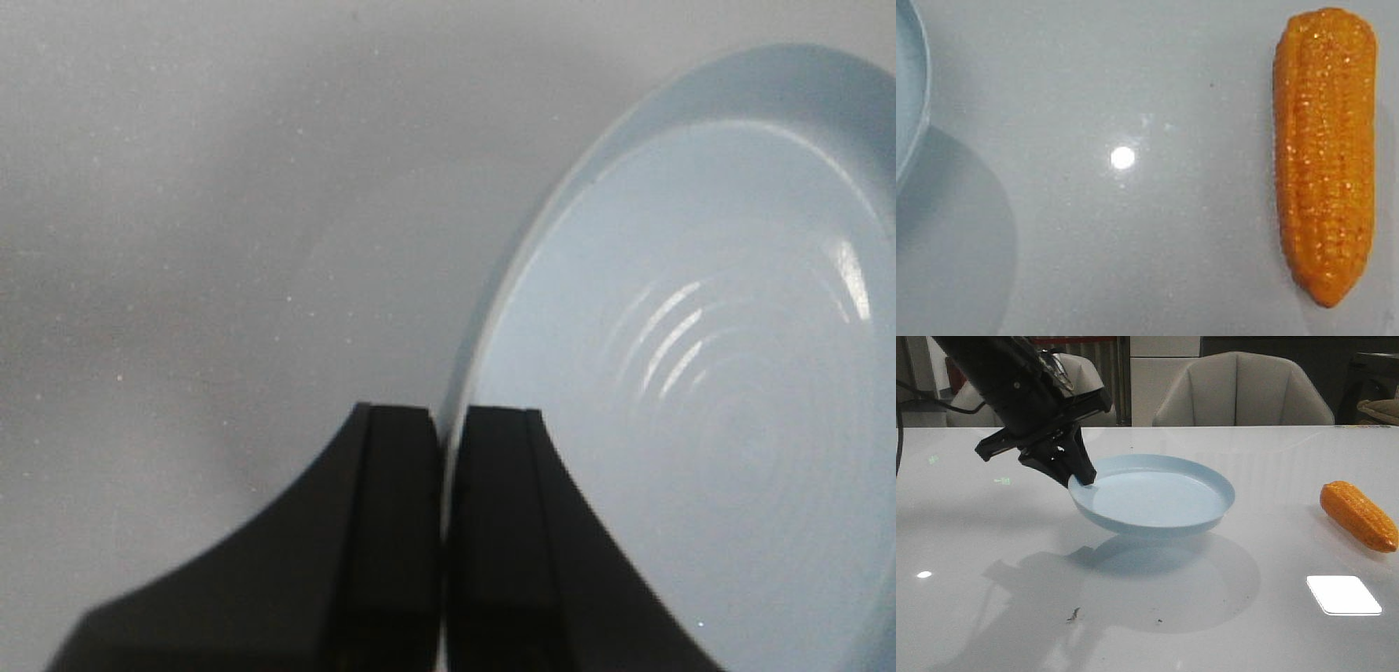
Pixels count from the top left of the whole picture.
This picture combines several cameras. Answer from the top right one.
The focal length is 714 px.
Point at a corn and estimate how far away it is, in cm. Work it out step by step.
Location: (1328, 150)
Endpoints: (1274, 156), (1375, 158)
Size in the image = sqrt((1375 - 1274)^2 + (158 - 156)^2) = 101 px
Real size ≈ 4.1 cm
Distance = focal length * real size / size in the image = 714 * 4.1 / 101 = 29.0 cm
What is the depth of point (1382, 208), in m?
0.32
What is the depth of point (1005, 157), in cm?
34.3
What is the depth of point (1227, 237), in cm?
31.6
